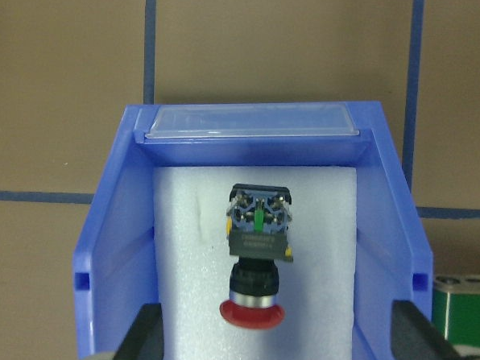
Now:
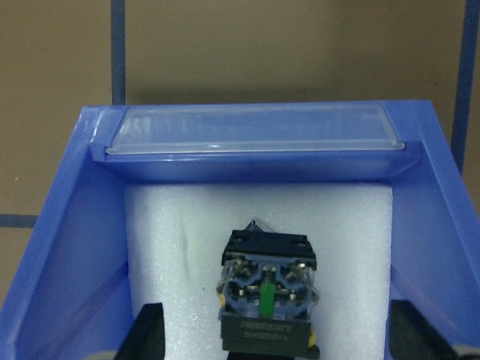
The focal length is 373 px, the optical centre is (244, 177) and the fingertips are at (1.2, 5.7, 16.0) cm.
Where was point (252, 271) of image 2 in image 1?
[249, 202]
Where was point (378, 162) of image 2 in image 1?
[341, 146]
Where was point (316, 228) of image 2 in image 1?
[299, 199]
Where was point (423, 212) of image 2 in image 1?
[374, 183]
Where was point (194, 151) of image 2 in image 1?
[208, 136]
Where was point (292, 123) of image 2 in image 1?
[279, 117]
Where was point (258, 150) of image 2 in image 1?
[255, 135]
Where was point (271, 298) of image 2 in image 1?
[261, 220]
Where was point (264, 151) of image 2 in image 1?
[259, 136]
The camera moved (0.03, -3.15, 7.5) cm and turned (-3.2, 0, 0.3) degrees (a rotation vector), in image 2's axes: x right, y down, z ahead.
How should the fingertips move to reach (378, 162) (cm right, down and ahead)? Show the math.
In image 1: (341, 146)
Lens distortion: small
Without the rotation = (341, 146) rotated by (3.2, 0, -0.3) degrees = (341, 124)
Disparity in y = 124 - 162 = -38 px
Pixels from centre = 124 - 177 = -53 px
Depth = (focal length * move down - pixels from centre * move ahead) / disparity = (373 * (-3.15) - (-53) * 7.5) / (-38) = (-1174.95 - (-397.5)) / (-38) = -777.45 / (-38) = 20.5 cm
Right of the camera = (x - centre x) * depth / focal length = (378 - 244) * 20.5 / 373 = 7.4 cm
Down from the camera = (y - centre y) * depth / focal length = (162 - 177) * 20.5 / 373 = -0.8 cm
Offset = (right, down, depth) - fingertips = (7.4, -0.8, 20.5) - (1.2, 5.7, 16.0) = (6.2, -6.5, 4.5) cm
Between the fingers? no
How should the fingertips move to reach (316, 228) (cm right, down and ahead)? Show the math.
In image 1: (299, 199)
Lens distortion: small
Without the rotation = (299, 199) rotated by (3.2, 0, -0.3) degrees = (299, 178)
Disparity in y = 178 - 228 = -50 px
Pixels from centre = 178 - 177 = 1 px
Depth = (focal length * move down - pixels from centre * move ahead) / disparity = (373 * (-3.15) - 1 * 7.5) / (-50) = (-1174.95 - 7.5) / (-50) = -1182.45 / (-50) = 23.6 cm
Right of the camera = (x - centre x) * depth / focal length = (316 - 244) * 23.6 / 373 = 4.6 cm
Down from the camera = (y - centre y) * depth / focal length = (228 - 177) * 23.6 / 373 = 3.2 cm
Offset = (right, down, depth) - fingertips = (4.6, 3.2, 23.6) - (1.2, 5.7, 16.0) = (3.4, -2.5, 7.6) cm
Between the fingers? no
